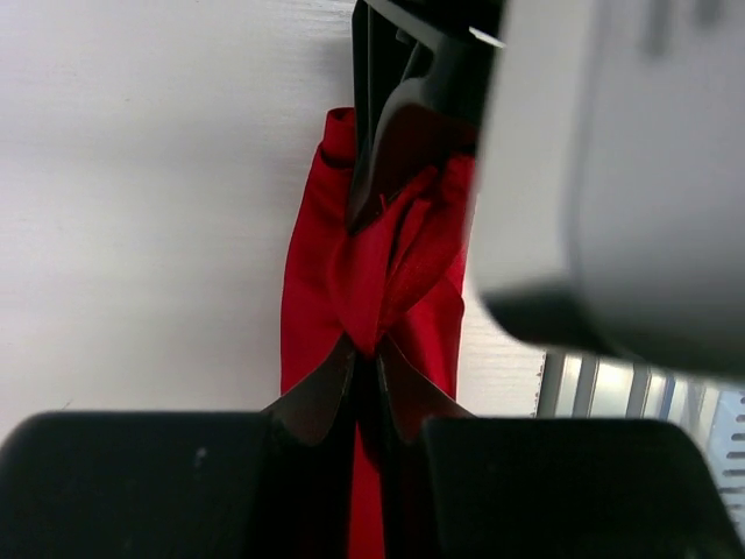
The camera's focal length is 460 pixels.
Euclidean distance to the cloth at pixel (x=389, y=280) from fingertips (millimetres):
28
